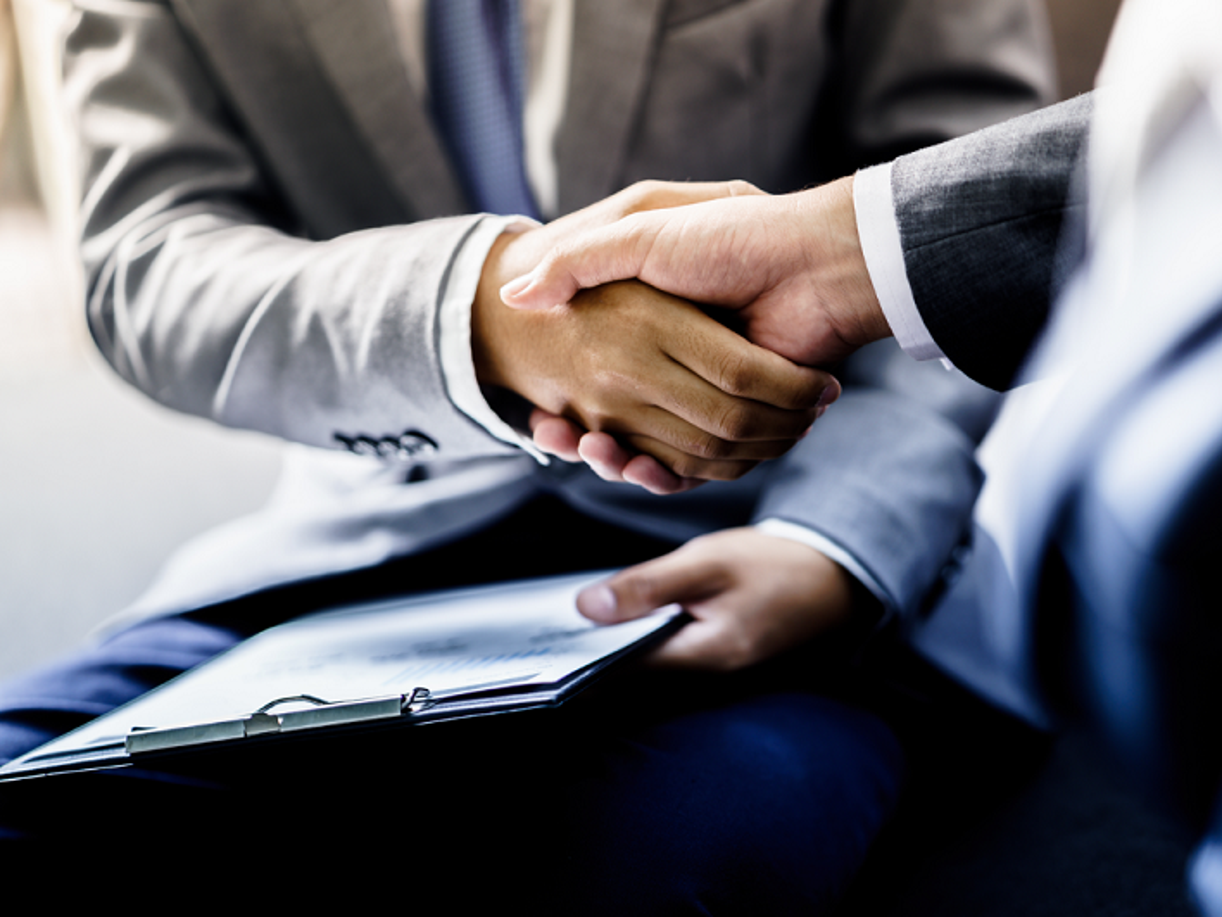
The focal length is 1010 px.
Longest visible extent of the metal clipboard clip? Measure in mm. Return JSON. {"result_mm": 115}
